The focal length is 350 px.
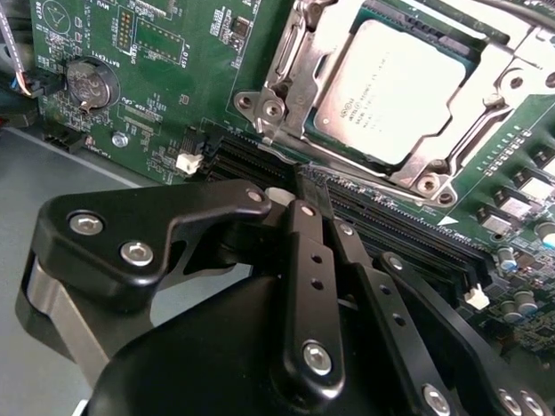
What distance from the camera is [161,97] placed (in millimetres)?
153

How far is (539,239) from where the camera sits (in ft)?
0.477

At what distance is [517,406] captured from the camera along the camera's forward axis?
0.252 ft

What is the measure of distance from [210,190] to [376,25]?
74 mm

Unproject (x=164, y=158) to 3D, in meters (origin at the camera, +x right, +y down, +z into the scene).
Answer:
(-0.056, -0.024, 0.174)

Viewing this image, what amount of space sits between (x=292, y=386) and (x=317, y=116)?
0.324 ft

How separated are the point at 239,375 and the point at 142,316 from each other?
0.024 meters

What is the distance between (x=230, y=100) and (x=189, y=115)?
2.1 centimetres

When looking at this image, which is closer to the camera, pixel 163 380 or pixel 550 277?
pixel 163 380

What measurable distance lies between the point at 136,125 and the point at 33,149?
56 millimetres

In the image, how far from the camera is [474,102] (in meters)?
0.119

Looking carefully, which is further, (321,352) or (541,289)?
(541,289)

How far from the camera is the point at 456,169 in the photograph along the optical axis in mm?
136

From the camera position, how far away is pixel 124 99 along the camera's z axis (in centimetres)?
15.8

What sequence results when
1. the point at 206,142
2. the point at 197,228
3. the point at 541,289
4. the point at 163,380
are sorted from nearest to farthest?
the point at 163,380 < the point at 197,228 < the point at 206,142 < the point at 541,289

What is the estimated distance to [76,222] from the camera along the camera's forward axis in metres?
0.073

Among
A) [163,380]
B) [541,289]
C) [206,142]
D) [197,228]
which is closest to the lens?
[163,380]

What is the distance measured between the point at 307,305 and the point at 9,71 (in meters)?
0.202

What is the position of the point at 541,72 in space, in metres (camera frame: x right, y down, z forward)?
(0.085, -0.044, 0.111)

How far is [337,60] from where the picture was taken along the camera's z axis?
0.398 feet

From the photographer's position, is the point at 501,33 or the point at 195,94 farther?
the point at 195,94

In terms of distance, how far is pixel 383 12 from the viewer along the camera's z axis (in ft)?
0.368

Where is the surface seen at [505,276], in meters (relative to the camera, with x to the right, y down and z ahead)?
(0.110, 0.033, 0.168)
